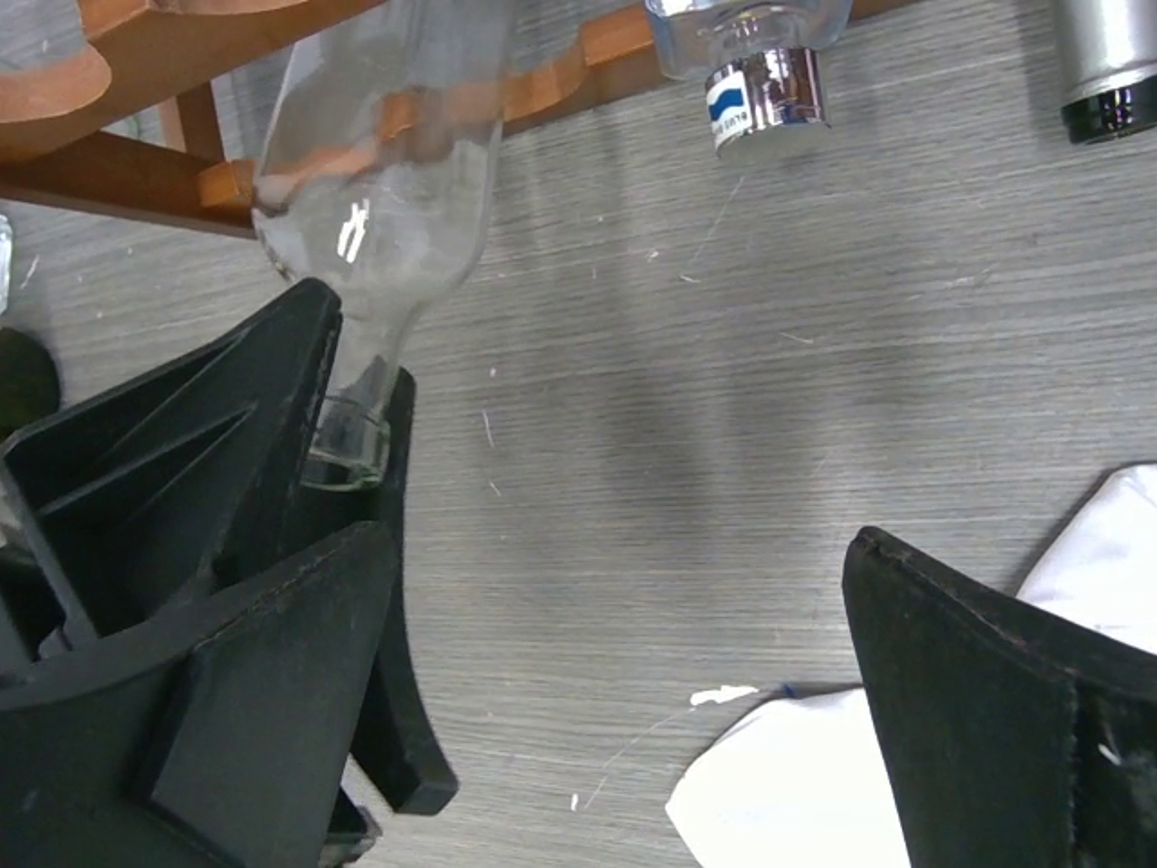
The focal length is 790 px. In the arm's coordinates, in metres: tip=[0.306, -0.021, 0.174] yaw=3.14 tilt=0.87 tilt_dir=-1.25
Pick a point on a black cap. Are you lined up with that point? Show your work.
Black cap: pixel (1128, 109)
Where the gripper would land, going straight down: (767, 467)
Offset right in the image ≈ 0.109 m
Offset up in the image ≈ 0.108 m
Image right, in the arm's axes = (cos(yaw), sin(yaw)) = (cos(3.14), sin(3.14)) = (-1.000, 0.002)
Image up, in the arm's axes = (-sin(yaw), cos(yaw)) = (-0.002, -1.000)
Move = offset right × image right + offset up × image up = 0.109 × (-1.000, 0.002) + 0.108 × (-0.002, -1.000) = (-0.109, -0.108) m
New position = tip + move = (0.306, -0.021) + (-0.109, -0.108) = (0.197, -0.129) m
Length of the move = √((-0.109)² + (-0.108)²) = 0.153 m
Lined up (within 0.02 m)? 0.153 ≥ 0.02, so no
